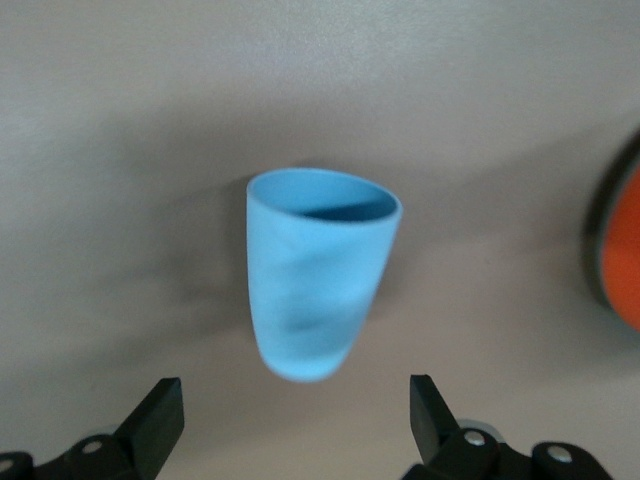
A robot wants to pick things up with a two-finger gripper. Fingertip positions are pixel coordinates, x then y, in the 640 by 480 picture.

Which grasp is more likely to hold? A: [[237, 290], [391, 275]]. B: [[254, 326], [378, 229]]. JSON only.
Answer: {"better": "A", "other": "too_narrow"}

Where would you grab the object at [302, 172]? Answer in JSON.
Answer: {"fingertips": [[230, 280], [394, 280]]}

